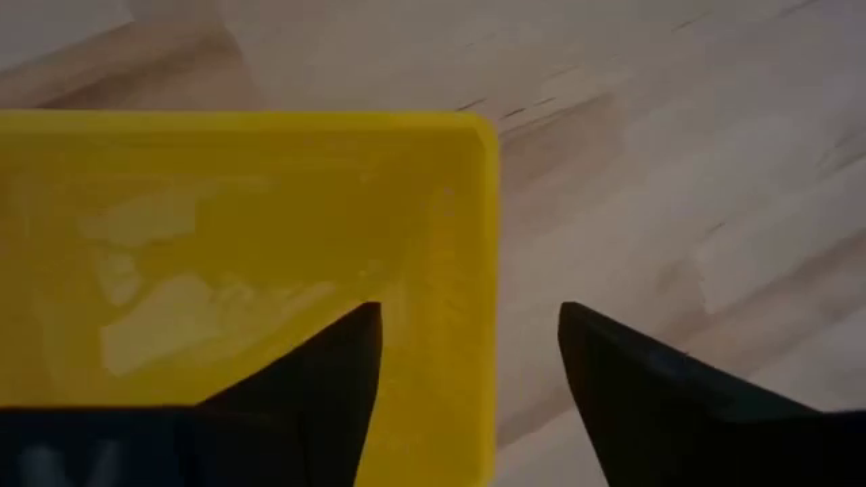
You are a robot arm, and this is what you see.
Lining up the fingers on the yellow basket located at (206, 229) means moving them 9.6 cm to the left and 0.6 cm up.
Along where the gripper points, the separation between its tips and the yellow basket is 5.9 cm.
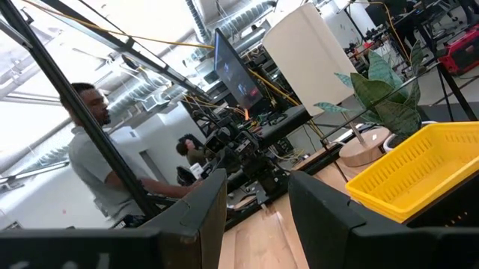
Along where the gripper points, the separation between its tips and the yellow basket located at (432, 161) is 20.0 cm.
